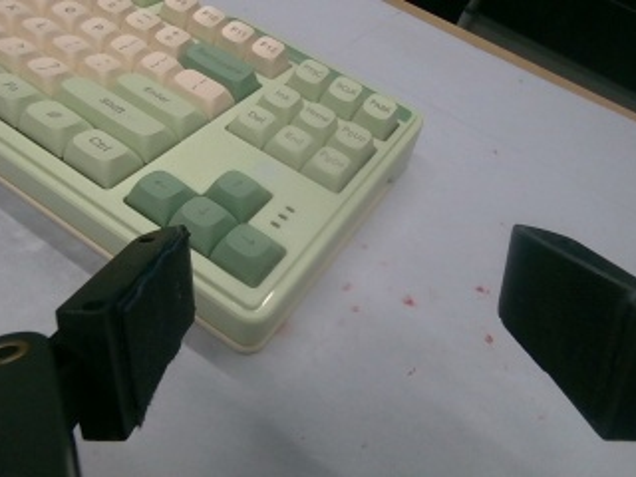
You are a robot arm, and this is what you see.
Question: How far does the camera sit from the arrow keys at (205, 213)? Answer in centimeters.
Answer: Estimated at 14.7 centimeters.

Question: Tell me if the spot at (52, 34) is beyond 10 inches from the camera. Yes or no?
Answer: no

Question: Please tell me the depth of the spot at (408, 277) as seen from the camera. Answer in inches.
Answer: I'd estimate 7.6 inches.

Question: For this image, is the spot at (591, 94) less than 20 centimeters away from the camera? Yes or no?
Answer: no

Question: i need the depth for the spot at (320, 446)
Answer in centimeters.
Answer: Approximately 13.6 centimeters.

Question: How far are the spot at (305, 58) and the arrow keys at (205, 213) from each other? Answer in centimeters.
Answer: Looks like 13.1 centimeters.

